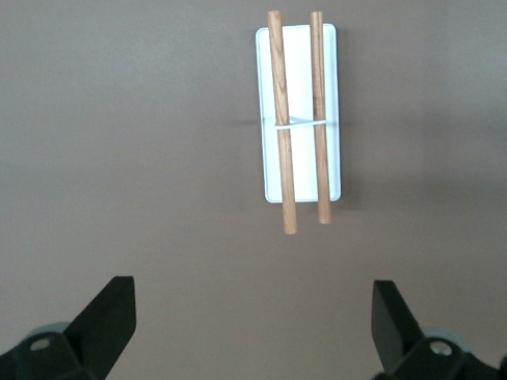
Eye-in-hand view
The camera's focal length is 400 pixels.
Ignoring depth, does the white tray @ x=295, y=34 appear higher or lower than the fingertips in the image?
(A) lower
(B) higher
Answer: (B) higher
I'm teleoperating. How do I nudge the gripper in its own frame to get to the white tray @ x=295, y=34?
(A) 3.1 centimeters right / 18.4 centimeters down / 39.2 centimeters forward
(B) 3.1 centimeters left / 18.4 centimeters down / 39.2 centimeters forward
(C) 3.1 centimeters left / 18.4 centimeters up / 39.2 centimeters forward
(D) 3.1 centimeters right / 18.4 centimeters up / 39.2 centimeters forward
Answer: (D) 3.1 centimeters right / 18.4 centimeters up / 39.2 centimeters forward
